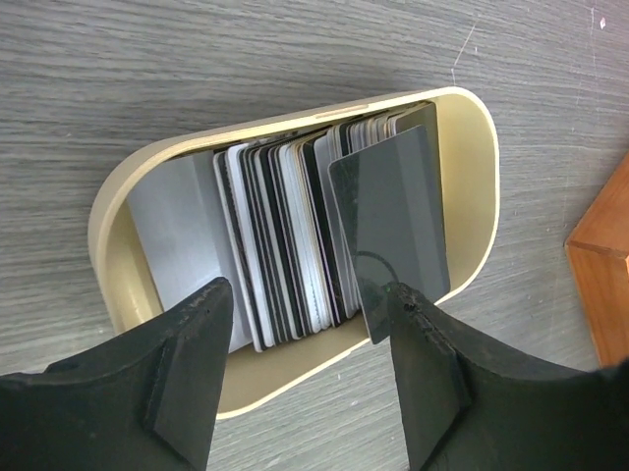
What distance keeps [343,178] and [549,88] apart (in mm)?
227

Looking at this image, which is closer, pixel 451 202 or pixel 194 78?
pixel 194 78

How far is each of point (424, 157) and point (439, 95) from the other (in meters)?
0.028

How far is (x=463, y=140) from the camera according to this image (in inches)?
8.62

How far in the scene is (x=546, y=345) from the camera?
38.2 cm

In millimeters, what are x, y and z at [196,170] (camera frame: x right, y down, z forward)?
(-42, -23, 151)

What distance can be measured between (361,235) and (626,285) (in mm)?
291

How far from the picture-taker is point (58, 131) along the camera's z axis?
146 millimetres

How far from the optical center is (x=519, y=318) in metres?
0.344

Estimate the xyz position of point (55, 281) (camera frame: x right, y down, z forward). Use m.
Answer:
(-0.095, 0.017, 0.154)

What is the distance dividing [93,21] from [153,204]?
0.217 ft

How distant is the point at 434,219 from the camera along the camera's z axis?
0.196 meters

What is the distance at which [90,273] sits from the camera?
16.1cm

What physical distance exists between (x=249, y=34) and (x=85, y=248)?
10.7 centimetres

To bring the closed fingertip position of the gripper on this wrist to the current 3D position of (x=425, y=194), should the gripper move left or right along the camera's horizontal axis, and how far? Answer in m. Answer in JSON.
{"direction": "right", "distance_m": 0.051}

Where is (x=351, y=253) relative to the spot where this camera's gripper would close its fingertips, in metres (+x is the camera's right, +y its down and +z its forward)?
(0.017, -0.011, 0.022)

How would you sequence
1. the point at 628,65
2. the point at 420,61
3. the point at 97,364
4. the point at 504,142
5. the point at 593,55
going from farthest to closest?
1. the point at 628,65
2. the point at 593,55
3. the point at 504,142
4. the point at 420,61
5. the point at 97,364

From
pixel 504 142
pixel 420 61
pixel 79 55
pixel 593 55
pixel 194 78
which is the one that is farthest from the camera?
pixel 593 55

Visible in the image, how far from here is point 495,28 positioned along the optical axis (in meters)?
0.258

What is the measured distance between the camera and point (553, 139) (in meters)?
0.318

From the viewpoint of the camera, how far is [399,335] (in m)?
0.124

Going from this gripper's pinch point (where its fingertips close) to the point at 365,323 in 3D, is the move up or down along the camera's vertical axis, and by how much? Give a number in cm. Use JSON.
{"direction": "down", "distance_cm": 1.9}

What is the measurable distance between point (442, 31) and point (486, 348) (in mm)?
206

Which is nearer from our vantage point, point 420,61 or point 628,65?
point 420,61

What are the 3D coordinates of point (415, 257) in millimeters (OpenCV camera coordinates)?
(46, 10, 193)

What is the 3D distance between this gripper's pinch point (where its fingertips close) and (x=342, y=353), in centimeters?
4.8

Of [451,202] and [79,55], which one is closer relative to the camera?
[79,55]
